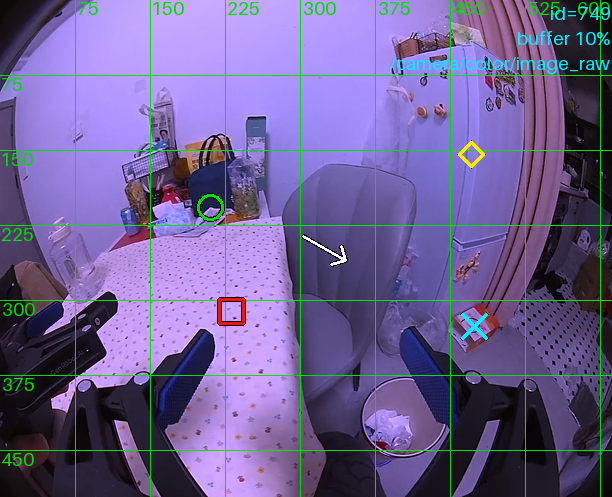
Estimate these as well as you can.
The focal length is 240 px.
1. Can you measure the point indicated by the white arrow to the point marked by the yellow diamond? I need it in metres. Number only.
0.646
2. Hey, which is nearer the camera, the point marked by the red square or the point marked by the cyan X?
point marked by the red square
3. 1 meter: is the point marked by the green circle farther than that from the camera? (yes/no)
No.
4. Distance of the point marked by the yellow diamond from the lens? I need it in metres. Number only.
0.652
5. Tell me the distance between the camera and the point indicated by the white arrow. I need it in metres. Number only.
0.728
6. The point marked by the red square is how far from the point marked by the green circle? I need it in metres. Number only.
0.516
